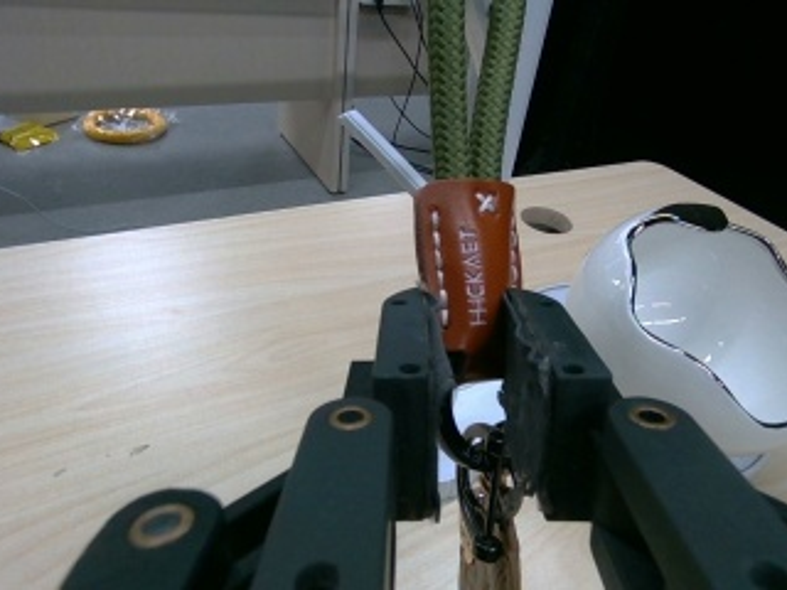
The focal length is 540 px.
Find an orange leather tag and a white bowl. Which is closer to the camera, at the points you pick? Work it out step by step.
Orange leather tag: at (466, 239), depth ~ 10.9 cm
White bowl: at (714, 333), depth ~ 32.6 cm
Comparison: 10.9 < 32.6
Closer to the camera: orange leather tag
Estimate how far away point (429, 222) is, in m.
0.113
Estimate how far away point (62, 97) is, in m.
1.301
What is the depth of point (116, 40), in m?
1.279
